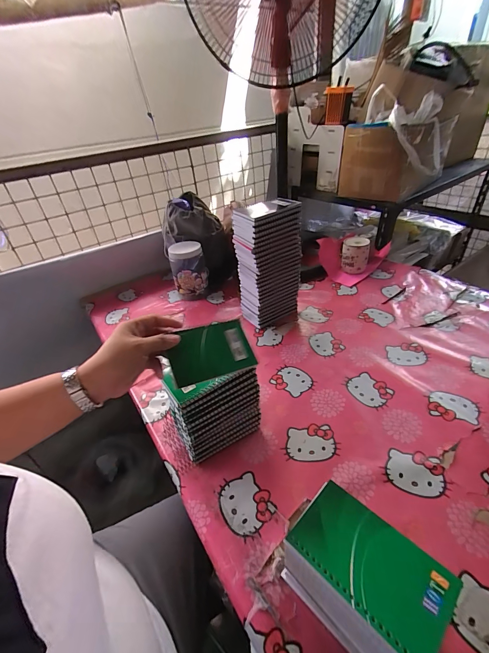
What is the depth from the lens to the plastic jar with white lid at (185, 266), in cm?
92.2
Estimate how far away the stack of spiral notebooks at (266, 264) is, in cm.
75.3
